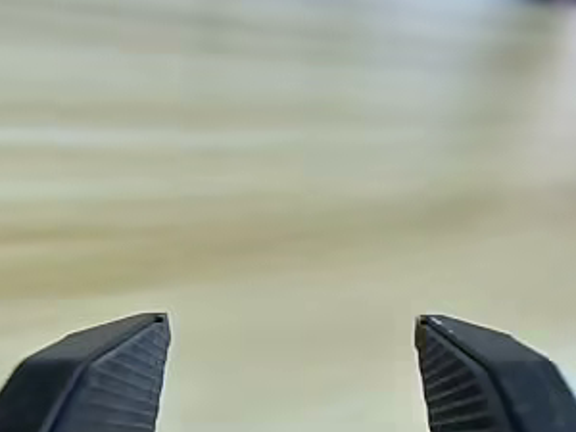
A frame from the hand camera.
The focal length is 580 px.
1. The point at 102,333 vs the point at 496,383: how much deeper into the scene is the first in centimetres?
~2.1 cm
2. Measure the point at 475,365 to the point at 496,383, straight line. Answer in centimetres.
~0.5 cm
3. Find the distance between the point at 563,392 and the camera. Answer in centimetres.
~6.5 cm
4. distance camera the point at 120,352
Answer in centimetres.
~7.8 cm
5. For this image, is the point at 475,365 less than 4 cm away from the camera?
no
